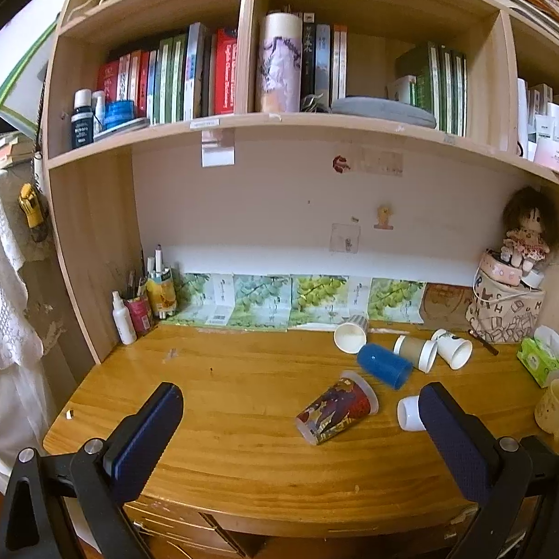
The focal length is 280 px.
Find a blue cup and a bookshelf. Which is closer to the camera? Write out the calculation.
Blue cup: at (377, 360), depth ≈ 50.6 cm
Bookshelf: at (92, 181), depth ≈ 44.5 cm
Depths: 44.5 < 50.6
Answer: bookshelf
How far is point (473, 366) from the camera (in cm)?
56.3
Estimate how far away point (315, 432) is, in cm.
37.9
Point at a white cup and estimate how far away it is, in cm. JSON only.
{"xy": [454, 349], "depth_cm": 52.8}
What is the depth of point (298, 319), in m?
0.730
